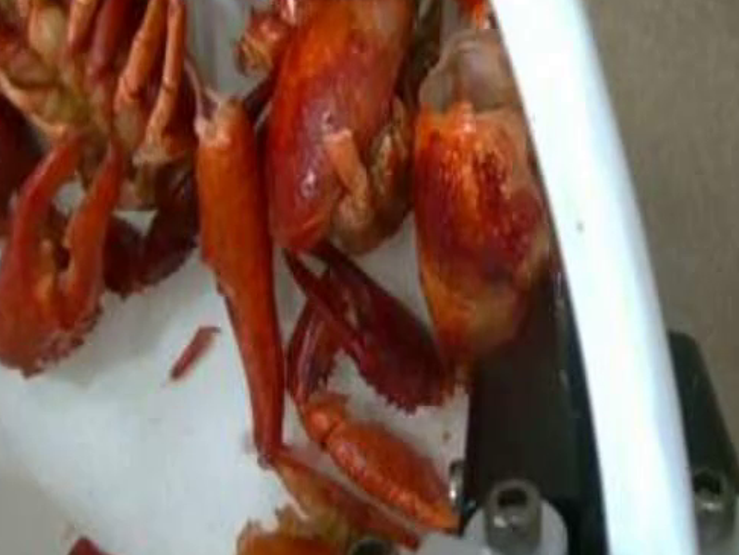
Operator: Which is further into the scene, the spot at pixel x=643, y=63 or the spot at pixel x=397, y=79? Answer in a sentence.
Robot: Between the spot at pixel x=643, y=63 and the spot at pixel x=397, y=79, the one lying at greater depth is the spot at pixel x=643, y=63.
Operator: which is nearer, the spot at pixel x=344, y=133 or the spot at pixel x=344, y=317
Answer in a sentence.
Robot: Between the spot at pixel x=344, y=133 and the spot at pixel x=344, y=317, the one more in the foreground is the spot at pixel x=344, y=133.
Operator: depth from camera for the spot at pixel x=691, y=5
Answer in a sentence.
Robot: In camera coordinates, the spot at pixel x=691, y=5 has a depth of 68.3 centimetres.
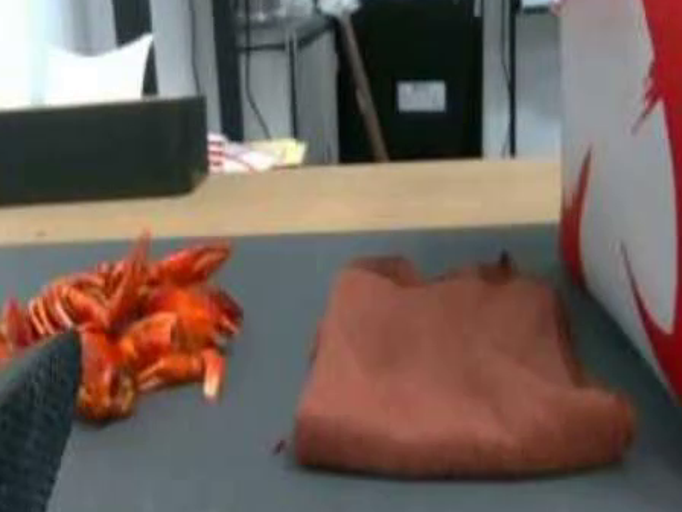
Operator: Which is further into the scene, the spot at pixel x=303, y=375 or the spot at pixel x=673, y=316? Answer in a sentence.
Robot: Between the spot at pixel x=303, y=375 and the spot at pixel x=673, y=316, the one lying at greater depth is the spot at pixel x=303, y=375.
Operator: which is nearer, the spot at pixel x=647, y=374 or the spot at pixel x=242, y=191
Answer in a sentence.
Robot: Between the spot at pixel x=647, y=374 and the spot at pixel x=242, y=191, the one more in the foreground is the spot at pixel x=647, y=374.
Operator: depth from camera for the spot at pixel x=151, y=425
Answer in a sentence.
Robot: In camera coordinates, the spot at pixel x=151, y=425 has a depth of 38.0 centimetres.
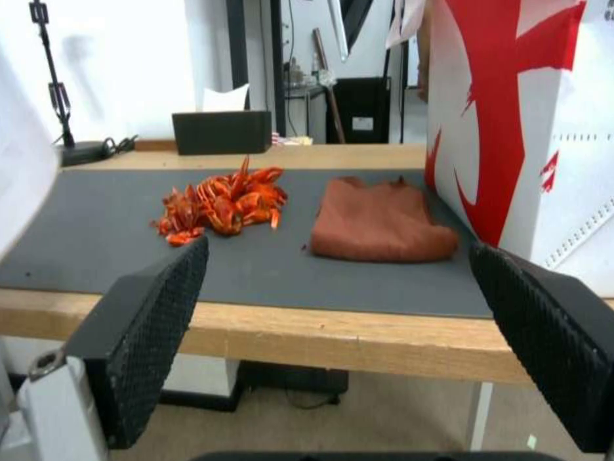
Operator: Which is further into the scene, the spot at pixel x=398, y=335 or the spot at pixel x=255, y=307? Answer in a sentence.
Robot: Between the spot at pixel x=398, y=335 and the spot at pixel x=255, y=307, the one lying at greater depth is the spot at pixel x=255, y=307.
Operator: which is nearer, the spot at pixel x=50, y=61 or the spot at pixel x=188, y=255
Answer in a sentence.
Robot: Between the spot at pixel x=50, y=61 and the spot at pixel x=188, y=255, the one more in the foreground is the spot at pixel x=188, y=255.
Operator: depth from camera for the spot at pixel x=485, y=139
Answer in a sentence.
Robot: In camera coordinates, the spot at pixel x=485, y=139 has a depth of 30.1 centimetres.
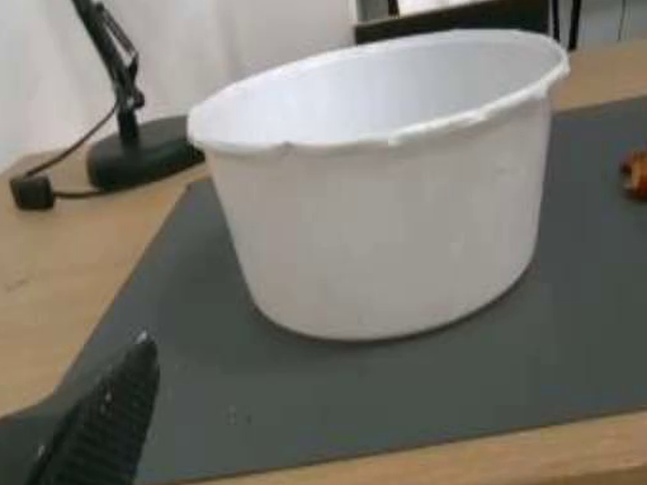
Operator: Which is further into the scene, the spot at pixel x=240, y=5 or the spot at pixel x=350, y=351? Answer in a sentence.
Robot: Between the spot at pixel x=240, y=5 and the spot at pixel x=350, y=351, the one lying at greater depth is the spot at pixel x=240, y=5.
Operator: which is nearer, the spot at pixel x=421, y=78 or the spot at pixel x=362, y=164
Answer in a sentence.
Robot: Between the spot at pixel x=421, y=78 and the spot at pixel x=362, y=164, the one more in the foreground is the spot at pixel x=362, y=164.
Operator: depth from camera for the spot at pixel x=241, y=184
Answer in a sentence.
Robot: In camera coordinates, the spot at pixel x=241, y=184 has a depth of 33.8 centimetres.
